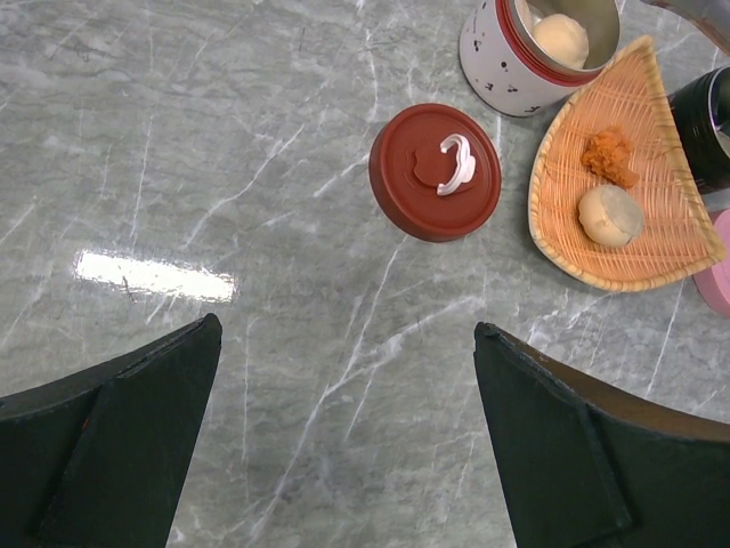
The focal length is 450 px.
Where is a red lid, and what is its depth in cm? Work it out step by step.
Location: (408, 164)
Opposite edges: (387, 125), (484, 221)
Apparent size = sqrt((484 - 387)^2 + (221 - 125)^2) = 136 px
Actual size: about 11.2 cm
Depth = focal length * actual size / apparent size = 450 * 11.2 / 136 = 37.1 cm
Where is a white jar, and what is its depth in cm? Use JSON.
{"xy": [510, 73], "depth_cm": 36.4}
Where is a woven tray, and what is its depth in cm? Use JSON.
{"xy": [680, 244], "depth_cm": 43.7}
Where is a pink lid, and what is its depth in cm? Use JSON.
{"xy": [713, 280], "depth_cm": 45.5}
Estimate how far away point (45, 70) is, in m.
0.296
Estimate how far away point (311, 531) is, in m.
0.312
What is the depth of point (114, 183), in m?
0.300
